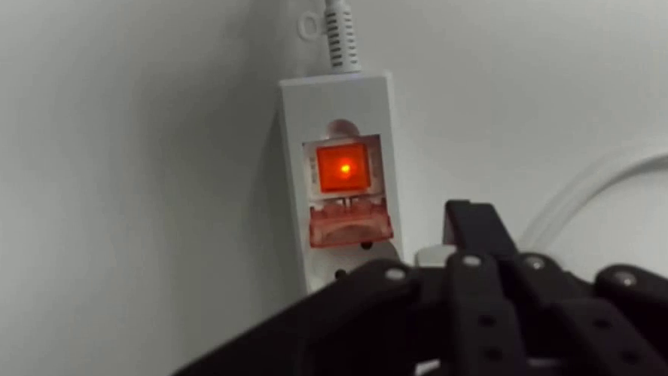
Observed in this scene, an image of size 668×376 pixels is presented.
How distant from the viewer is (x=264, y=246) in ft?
0.91

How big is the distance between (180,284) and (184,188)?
0.05 metres

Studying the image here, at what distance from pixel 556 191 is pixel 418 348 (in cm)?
17.7

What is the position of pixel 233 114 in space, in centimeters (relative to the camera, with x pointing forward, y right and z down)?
(26.6, -4.8, -3.5)

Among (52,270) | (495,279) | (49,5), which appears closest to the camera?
(495,279)

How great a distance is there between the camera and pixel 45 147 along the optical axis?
26.9cm

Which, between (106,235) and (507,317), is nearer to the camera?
(507,317)

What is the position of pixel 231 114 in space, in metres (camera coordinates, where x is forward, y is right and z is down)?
(0.266, -0.048, -0.035)

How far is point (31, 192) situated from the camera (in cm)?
27.2

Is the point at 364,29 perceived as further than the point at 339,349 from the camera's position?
Yes

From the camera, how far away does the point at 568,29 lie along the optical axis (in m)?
0.26

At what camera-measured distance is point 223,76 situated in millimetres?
263

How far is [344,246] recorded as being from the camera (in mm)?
234

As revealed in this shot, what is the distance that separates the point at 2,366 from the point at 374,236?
0.661 feet

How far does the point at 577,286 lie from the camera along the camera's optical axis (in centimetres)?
11.7

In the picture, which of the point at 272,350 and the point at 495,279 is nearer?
the point at 272,350

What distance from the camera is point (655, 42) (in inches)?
10.22

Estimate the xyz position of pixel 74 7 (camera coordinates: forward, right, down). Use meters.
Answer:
(0.258, -0.117, -0.082)

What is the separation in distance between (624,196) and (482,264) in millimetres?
185

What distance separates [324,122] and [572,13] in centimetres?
13.4

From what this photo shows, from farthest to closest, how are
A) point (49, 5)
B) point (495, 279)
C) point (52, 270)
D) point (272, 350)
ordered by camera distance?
1. point (52, 270)
2. point (49, 5)
3. point (495, 279)
4. point (272, 350)

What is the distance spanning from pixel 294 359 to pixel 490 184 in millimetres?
199

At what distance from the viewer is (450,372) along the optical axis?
0.09 m
